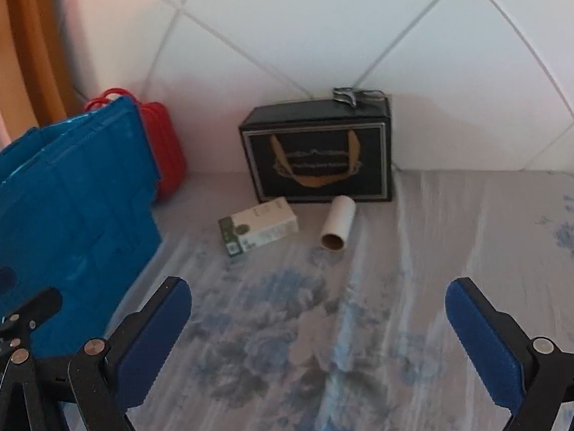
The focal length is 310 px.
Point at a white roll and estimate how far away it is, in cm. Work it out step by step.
Location: (343, 209)
Endpoints: (329, 249), (347, 196)
Size in pixels = sqrt((347 - 329)**2 + (249 - 196)**2) = 56 px
Physical size ~ 9.6 cm
Depth = focal length * physical size / size in pixels = 310 * 9.6 / 56 = 53.1 cm
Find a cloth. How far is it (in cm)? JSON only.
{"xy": [317, 373], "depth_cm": 32.2}
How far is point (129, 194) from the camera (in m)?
0.423
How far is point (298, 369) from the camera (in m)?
0.329
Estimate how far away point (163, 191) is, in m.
0.644
